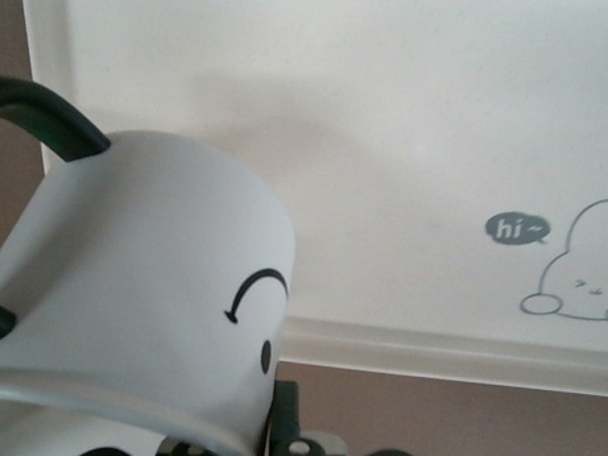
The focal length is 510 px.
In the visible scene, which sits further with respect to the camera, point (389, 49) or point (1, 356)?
point (389, 49)

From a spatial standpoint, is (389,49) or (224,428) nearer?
(224,428)

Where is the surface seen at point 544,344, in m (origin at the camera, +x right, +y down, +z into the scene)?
(0.117, 0.057, 0.251)

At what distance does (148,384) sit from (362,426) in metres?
0.206

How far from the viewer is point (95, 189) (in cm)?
12.8

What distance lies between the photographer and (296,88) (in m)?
0.198

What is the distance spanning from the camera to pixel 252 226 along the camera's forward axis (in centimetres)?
14.5

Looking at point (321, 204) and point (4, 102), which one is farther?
point (321, 204)

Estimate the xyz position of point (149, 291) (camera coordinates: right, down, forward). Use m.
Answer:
(-0.034, 0.014, 0.113)

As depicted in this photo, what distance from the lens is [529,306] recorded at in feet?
0.788

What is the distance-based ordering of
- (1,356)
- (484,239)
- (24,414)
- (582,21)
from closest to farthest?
1. (1,356)
2. (24,414)
3. (582,21)
4. (484,239)

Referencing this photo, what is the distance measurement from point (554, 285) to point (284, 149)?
13.8cm

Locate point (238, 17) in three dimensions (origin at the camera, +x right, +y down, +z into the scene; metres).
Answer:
(-0.024, -0.077, 0.186)

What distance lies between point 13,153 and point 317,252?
0.138 m

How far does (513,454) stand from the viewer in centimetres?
28.8

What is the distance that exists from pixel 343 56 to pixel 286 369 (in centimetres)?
15.8

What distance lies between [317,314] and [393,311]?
0.120 feet

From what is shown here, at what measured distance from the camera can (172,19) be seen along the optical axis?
0.187m

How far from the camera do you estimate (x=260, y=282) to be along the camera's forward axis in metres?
0.138

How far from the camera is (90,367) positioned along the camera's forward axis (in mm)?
99

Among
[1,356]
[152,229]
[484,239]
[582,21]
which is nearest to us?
[1,356]

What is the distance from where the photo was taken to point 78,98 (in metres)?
0.200

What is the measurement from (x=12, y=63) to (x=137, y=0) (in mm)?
60
